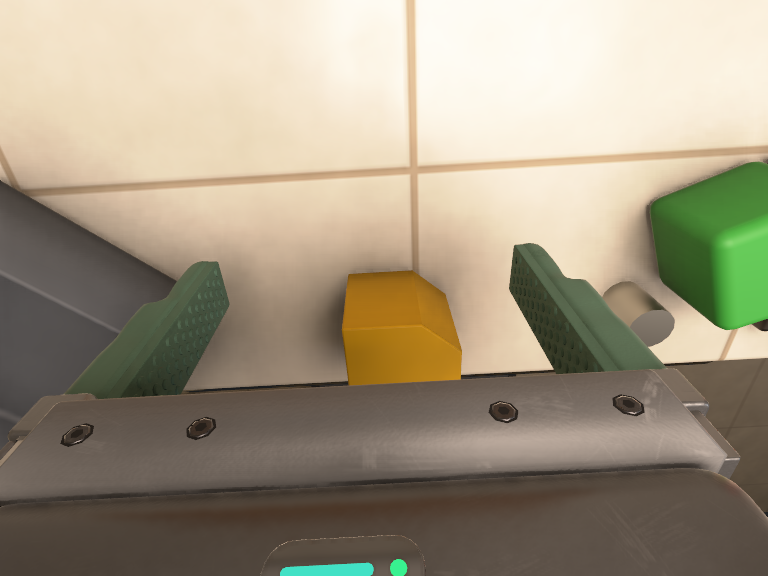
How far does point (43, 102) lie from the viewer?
0.17m

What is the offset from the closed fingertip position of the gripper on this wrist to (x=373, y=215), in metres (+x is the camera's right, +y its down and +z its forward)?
(0.001, -0.030, 0.037)

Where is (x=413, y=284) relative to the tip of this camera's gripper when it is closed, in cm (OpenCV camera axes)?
(2.1, 0.3, 3.8)

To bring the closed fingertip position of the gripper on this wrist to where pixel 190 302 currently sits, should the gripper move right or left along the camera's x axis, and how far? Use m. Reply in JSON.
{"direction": "left", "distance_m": 0.055}

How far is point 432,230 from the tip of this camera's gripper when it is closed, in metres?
0.06

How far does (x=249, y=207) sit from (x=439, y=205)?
0.09 metres

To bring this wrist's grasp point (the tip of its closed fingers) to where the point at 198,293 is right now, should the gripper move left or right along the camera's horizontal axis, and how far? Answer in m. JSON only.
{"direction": "left", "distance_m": 0.055}

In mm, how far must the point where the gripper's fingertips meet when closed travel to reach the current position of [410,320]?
28

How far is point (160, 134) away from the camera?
0.18 m

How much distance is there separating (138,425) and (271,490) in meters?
0.03

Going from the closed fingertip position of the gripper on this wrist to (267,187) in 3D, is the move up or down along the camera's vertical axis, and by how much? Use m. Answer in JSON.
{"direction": "up", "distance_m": 0.041}

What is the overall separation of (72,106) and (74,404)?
0.16 m

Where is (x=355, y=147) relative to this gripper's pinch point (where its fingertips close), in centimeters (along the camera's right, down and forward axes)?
(-0.6, -5.7, 2.1)

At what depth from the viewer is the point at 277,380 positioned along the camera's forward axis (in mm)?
250

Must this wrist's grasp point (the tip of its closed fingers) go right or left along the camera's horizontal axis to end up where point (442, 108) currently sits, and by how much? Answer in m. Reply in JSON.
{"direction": "right", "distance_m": 0.031}

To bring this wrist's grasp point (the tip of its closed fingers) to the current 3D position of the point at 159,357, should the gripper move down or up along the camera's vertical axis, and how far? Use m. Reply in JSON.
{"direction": "down", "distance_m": 0.024}

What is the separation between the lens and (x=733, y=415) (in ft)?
5.08

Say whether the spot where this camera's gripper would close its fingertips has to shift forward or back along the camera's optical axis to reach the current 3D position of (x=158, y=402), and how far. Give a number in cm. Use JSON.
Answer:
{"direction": "back", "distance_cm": 8.8}

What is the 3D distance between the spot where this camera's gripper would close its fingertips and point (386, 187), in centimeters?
5.2

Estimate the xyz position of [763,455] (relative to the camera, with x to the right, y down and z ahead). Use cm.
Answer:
(149.8, 66.1, 166.3)
